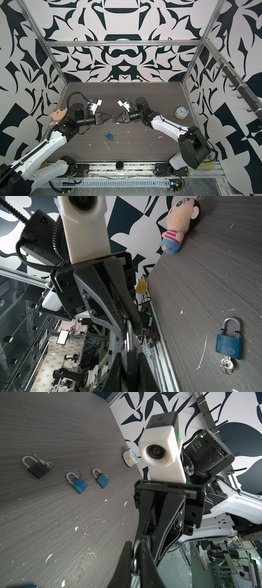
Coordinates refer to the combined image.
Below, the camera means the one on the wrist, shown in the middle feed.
Question: distance from camera to the blue padlock at (228, 347)? Tell me briefly.
Answer: That's 209 mm.

Question: i need the depth for the slim silver key at (128, 335)
Tell me briefly.
Answer: Around 78 mm.

Question: Quick one: the small dark padlock at (131, 360) or point (94, 250), which is farther out from the camera? Tell me briefly.
Answer: Point (94, 250) is more distant.

